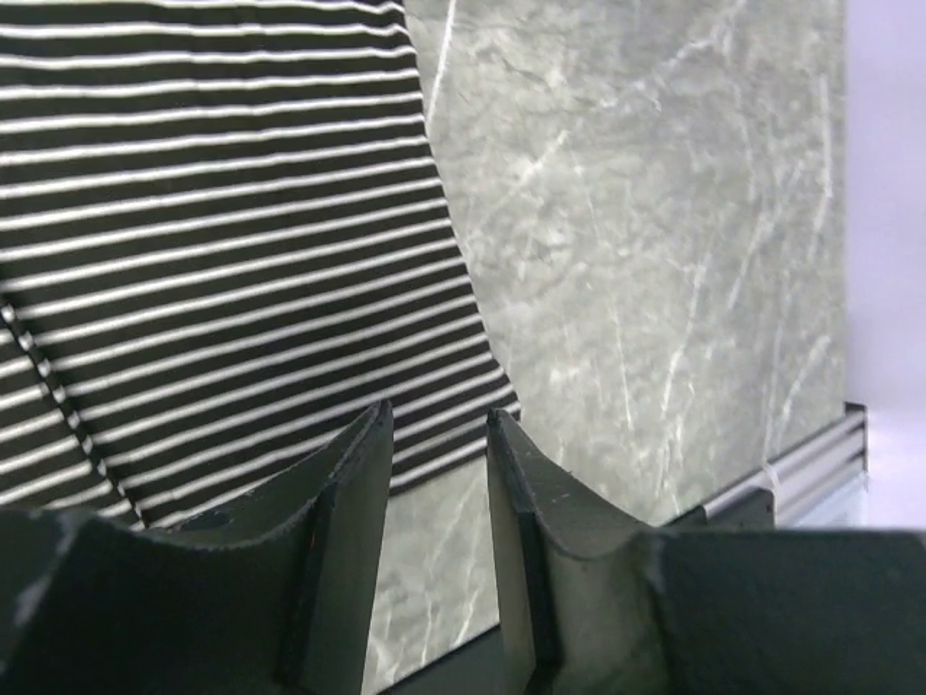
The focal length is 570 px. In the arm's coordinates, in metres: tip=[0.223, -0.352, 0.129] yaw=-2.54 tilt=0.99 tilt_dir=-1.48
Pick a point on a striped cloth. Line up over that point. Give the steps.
Striped cloth: at (233, 271)
Spot straight below the gripper: (289, 378)
Offset right in the image ≈ -0.023 m
Offset up in the image ≈ 0.045 m
Image right, in the arm's axes = (cos(yaw), sin(yaw)) = (cos(-2.54), sin(-2.54)) = (-0.824, -0.566)
Image up, in the arm's axes = (-sin(yaw), cos(yaw)) = (0.566, -0.824)
Move = offset right × image right + offset up × image up = -0.023 × (-0.824, -0.566) + 0.045 × (0.566, -0.824) = (0.044, -0.024) m
New position = tip + move = (0.223, -0.352) + (0.044, -0.024) = (0.267, -0.376) m
Distance to move = √(0.044² + (-0.024)²) = 0.050 m
Lined up before the move (within 0.02 m)? 0.050 ≥ 0.02, so no
